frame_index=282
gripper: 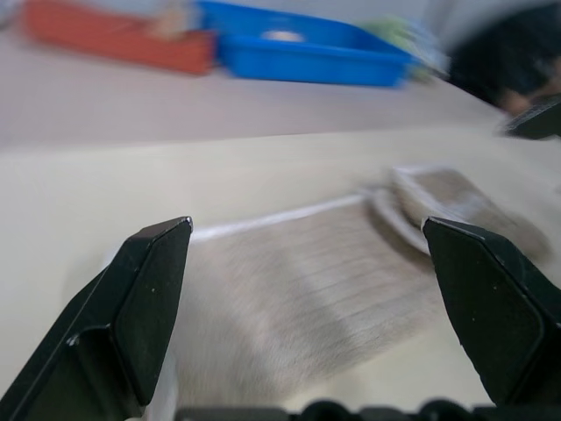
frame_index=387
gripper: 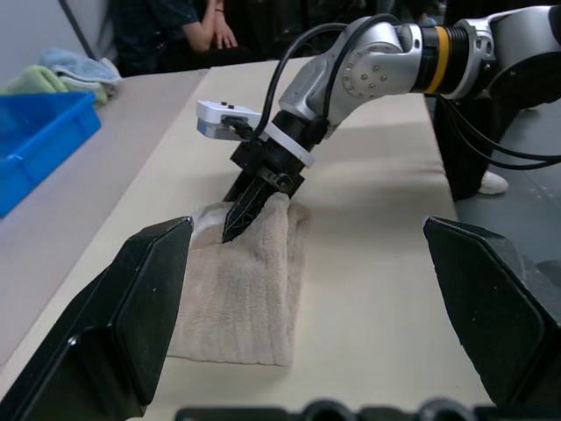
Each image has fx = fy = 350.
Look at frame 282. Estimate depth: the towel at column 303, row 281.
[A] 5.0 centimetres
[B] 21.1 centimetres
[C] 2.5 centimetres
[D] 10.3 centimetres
[B]
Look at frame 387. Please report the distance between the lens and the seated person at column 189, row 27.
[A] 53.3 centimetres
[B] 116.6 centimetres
[B]
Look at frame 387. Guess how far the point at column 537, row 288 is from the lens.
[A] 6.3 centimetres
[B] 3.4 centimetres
[A]
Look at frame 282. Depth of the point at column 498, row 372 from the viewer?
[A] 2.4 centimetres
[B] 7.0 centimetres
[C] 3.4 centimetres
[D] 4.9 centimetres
[B]
